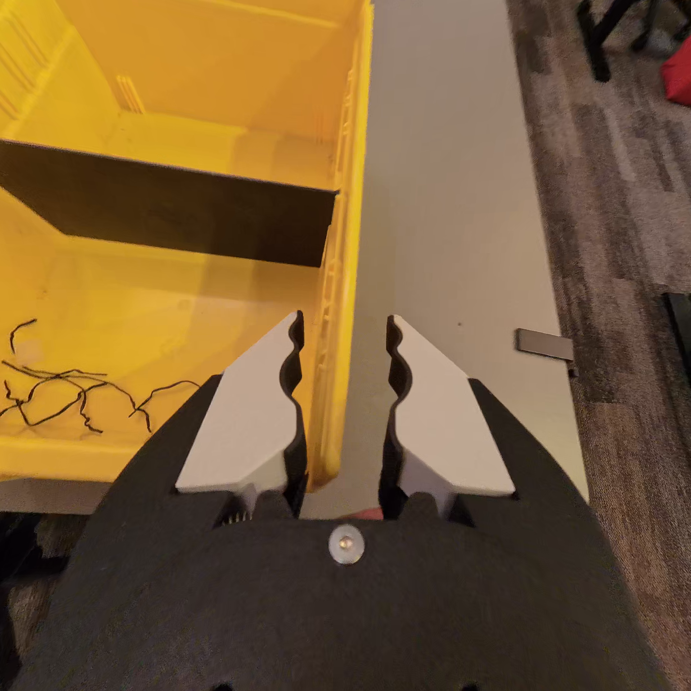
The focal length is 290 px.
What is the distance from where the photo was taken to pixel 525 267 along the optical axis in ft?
0.817

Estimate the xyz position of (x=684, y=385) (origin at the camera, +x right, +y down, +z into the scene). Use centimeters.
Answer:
(121.4, 14.2, 103.9)

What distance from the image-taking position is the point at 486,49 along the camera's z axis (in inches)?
13.24

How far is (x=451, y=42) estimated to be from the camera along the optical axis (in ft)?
1.091

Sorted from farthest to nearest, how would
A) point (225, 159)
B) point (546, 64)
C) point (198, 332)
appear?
1. point (546, 64)
2. point (225, 159)
3. point (198, 332)

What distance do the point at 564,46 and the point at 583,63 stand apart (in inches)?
5.74

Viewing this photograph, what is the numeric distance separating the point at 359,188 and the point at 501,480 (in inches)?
4.95

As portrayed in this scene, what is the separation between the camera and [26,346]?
182 mm

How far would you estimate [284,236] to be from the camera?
18.9cm

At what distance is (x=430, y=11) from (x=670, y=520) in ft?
4.617

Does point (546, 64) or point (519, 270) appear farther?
point (546, 64)

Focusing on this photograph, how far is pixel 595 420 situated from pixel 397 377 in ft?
3.935

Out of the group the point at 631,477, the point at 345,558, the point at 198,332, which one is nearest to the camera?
the point at 345,558

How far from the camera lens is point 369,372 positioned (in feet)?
0.677

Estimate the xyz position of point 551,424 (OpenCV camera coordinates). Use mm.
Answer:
(149, 57, 209)

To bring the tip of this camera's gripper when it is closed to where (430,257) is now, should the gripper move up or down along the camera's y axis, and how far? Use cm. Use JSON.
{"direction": "up", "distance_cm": 5.8}

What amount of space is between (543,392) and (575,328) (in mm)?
1092

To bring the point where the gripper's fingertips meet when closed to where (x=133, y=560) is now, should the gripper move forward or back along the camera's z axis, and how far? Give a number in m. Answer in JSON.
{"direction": "back", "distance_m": 0.102}

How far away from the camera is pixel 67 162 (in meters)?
0.147

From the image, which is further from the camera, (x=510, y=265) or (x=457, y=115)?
(x=457, y=115)

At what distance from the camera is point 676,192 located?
4.381 ft

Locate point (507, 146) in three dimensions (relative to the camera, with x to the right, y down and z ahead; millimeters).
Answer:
(163, -200, 292)

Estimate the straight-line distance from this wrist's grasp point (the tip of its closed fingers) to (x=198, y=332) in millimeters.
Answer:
112

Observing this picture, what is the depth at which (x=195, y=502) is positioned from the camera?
0.059m

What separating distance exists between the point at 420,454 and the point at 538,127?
6.172ft

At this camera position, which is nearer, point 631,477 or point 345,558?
point 345,558

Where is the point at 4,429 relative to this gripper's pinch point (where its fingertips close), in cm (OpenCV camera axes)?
(-19.4, 6.2, 1.2)
